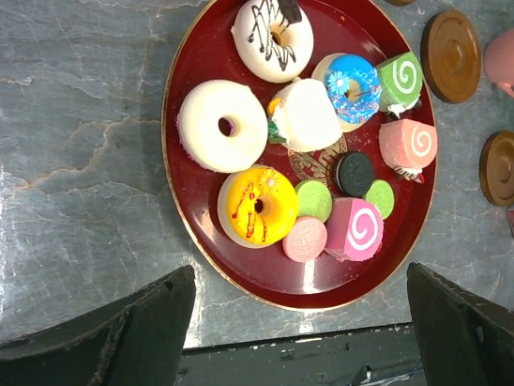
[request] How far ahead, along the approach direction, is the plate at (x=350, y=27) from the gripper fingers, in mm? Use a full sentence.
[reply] Measured along the approach axis, the fingertips are short of the plate at (x=350, y=27) by 307 millimetres.
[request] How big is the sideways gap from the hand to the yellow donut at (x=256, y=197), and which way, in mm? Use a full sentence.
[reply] The side offset from the fingertips to the yellow donut at (x=256, y=197) works out to 36 millimetres to the left.
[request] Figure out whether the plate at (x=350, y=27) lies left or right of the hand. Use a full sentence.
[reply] Relative to the end effector, the plate at (x=350, y=27) falls on the right.
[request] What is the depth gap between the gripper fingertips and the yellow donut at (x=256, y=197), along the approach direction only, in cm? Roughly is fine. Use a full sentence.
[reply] In the pointing direction, the distance still to close between the jaws and the yellow donut at (x=256, y=197) is 13 centimetres.
